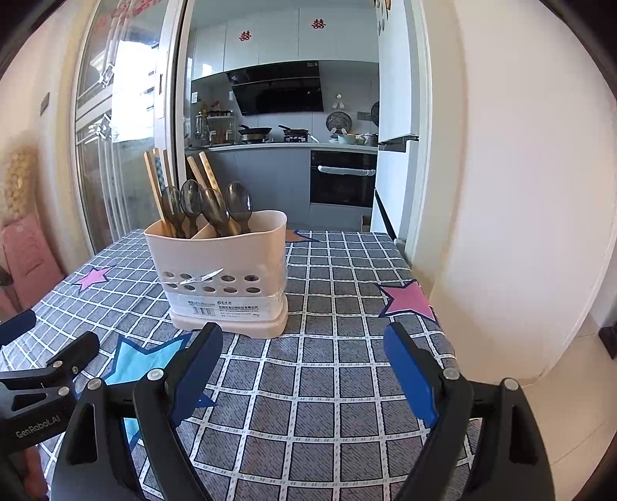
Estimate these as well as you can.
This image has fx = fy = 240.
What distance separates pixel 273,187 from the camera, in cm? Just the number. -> 196.3
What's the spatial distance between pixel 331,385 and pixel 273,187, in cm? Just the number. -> 193.9
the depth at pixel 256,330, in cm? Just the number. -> 25.9
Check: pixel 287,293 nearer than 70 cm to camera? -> yes
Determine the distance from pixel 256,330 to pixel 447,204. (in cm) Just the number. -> 40.9
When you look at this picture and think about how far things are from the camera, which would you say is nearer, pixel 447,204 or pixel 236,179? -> pixel 447,204
